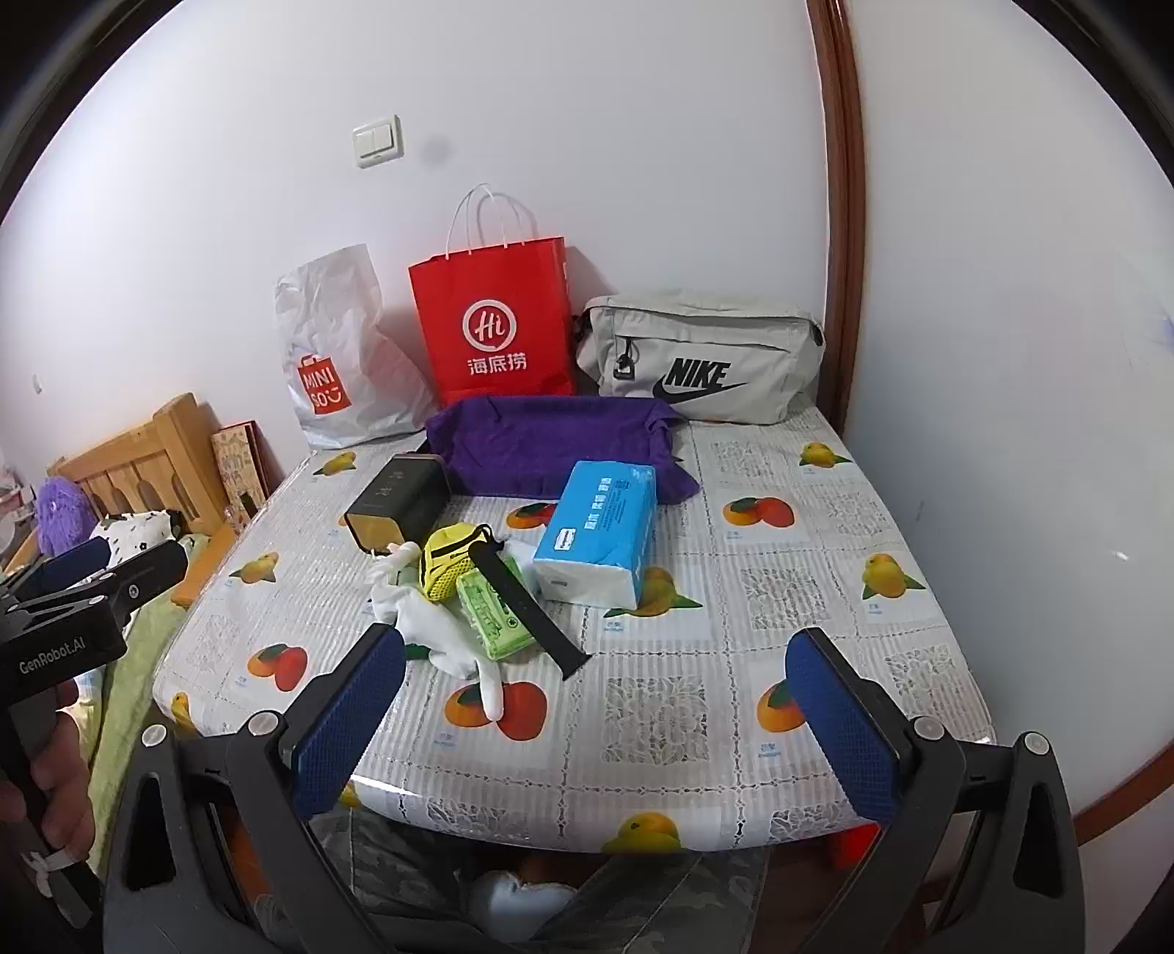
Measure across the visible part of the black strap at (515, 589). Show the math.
Real span ~ 13.9 cm
Edge pixels: (476, 539), (578, 670)
Span in pixels = sqrt((578 - 476)**2 + (670 - 539)**2) = 166 px
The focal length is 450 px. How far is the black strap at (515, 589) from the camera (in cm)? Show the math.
Distance = focal length * real span / span in pixels = 450 * 13.9 / 166 = 37.7 cm
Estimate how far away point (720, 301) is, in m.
0.632
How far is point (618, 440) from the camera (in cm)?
63.4
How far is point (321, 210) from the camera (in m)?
0.602
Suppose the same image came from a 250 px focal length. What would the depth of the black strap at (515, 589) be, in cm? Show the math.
Distance = focal length * real span / span in pixels = 250 * 13.9 / 166 = 20.9 cm
